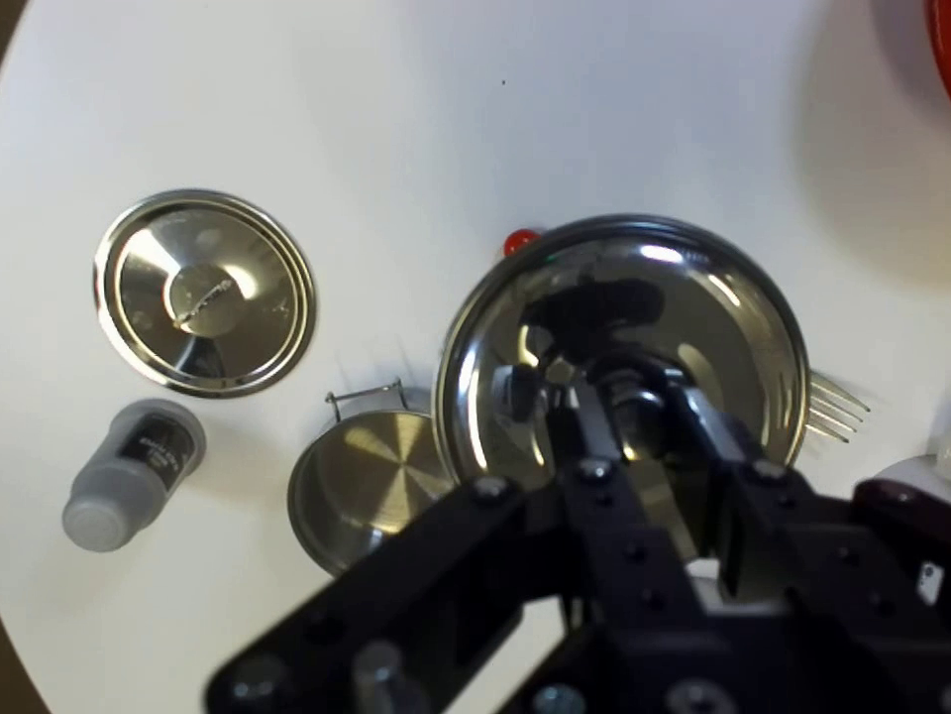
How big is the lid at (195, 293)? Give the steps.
True size ≈ 9.7 cm
Edges: (96, 293), (313, 293)
Size in the image = 313 − 96 = 217 px
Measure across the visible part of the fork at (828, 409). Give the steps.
True size ≈ 2.5 cm
Edges: (815, 432), (842, 388)
Size in the image = √((842 − 815)² + (432 − 388)²) = 52 px
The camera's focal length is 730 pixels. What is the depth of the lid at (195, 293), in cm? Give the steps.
Depth = focal length × true size / size in the image = 730 × 9.7 / 217 = 32.6 cm
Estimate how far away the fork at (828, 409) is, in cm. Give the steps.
Depth = focal length × true size / size in the image = 730 × 2.5 / 52 = 35.1 cm
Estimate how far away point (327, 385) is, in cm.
35.2
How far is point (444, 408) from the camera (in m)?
0.184
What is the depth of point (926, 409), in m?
0.364
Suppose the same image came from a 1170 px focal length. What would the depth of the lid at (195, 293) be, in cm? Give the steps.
Depth = focal length × true size / size in the image = 1170 × 9.7 / 217 = 52.3 cm
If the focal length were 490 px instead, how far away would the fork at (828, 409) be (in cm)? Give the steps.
Depth = focal length × true size / size in the image = 490 × 2.5 / 52 = 23.6 cm
